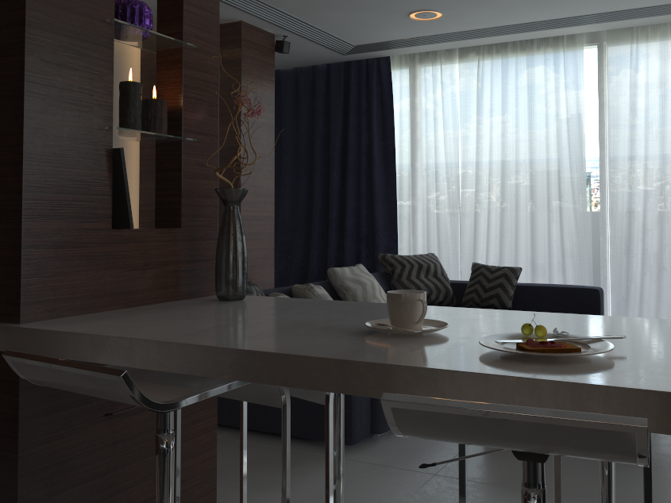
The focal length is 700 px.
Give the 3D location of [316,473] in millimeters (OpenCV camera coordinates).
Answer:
(-74, 876, 2870)

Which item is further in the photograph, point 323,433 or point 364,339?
point 323,433

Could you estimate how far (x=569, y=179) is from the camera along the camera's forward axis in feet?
19.1

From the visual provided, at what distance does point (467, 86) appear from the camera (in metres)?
6.20

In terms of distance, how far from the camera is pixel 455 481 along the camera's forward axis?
9.04 feet

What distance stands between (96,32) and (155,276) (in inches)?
27.6

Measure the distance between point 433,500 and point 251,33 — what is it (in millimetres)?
3990

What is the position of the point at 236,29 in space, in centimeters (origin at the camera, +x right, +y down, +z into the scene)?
(-77, -172, 534)

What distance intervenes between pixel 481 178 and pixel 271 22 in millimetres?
2277

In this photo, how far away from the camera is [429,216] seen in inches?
253

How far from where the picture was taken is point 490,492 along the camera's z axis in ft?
8.68

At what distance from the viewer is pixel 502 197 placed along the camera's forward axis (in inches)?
239

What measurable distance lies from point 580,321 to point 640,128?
4.43 m

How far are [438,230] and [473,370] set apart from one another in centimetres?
528

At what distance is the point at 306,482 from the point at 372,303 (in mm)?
1044

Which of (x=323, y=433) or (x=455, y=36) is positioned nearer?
(x=323, y=433)

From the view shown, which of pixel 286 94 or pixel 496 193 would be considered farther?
pixel 286 94

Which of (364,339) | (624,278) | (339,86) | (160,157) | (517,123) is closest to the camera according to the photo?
(364,339)

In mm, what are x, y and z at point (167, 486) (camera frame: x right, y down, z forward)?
(-359, 501, 1564)

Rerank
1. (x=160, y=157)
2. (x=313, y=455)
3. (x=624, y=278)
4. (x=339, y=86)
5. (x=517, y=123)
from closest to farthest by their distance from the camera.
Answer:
(x=160, y=157), (x=313, y=455), (x=624, y=278), (x=517, y=123), (x=339, y=86)

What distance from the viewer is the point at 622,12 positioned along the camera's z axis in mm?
5016

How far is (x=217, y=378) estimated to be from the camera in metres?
1.51

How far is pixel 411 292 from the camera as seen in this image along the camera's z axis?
1564 millimetres
